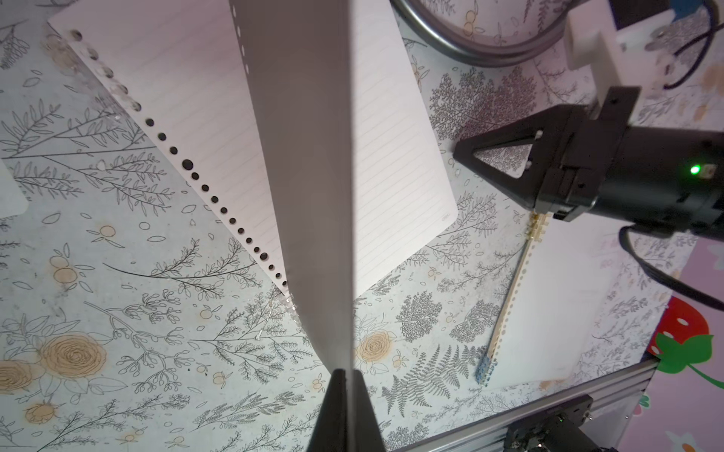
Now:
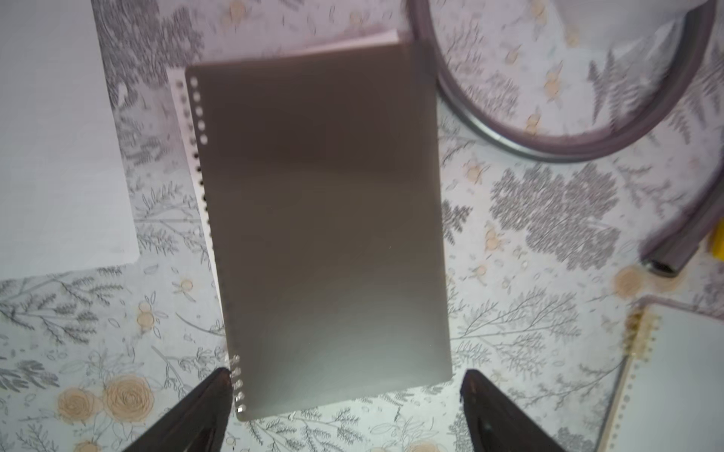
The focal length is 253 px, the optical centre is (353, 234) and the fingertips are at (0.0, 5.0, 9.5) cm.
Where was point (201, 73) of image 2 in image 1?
out of view
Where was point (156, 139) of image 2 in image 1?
out of view
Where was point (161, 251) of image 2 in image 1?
[58, 194]
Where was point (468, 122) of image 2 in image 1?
[408, 17]
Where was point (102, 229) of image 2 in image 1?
out of view
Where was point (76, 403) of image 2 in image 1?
[8, 373]
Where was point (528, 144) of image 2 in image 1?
[465, 45]
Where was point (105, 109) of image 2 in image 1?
out of view
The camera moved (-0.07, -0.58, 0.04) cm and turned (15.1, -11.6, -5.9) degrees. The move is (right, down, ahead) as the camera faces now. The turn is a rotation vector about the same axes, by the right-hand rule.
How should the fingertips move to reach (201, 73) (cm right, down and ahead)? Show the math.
In image 1: out of view, so can't triangulate
Depth ≈ 19.3 cm
Right of the camera ≈ -11.5 cm
Down from the camera ≈ -11.6 cm
From the fingertips = (right, down, depth) − fingertips = (-11.5, -11.6, 19.3) − (0.0, 5.0, 9.5) = (-11.5, -16.6, 9.8) cm
Between the fingers? no
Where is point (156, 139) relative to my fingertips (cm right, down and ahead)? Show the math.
In image 1: out of view, so can't triangulate
Depth ≈ 19.5 cm
Right of the camera ≈ -15.1 cm
Down from the camera ≈ -6.9 cm
From the fingertips = (right, down, depth) − fingertips = (-15.1, -6.9, 19.5) − (0.0, 5.0, 9.5) = (-15.1, -11.9, 10.0) cm
Between the fingers? no
